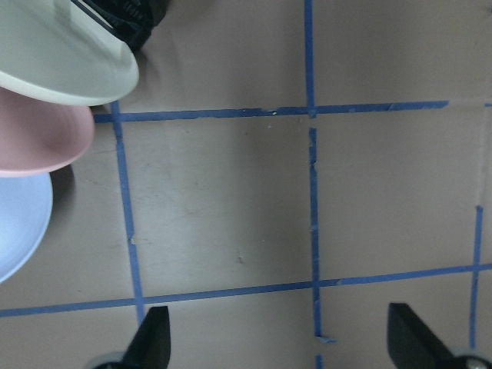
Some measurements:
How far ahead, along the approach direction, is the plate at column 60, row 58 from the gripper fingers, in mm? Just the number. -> 188
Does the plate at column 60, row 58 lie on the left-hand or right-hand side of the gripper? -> left
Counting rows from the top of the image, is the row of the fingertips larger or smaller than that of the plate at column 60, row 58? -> larger
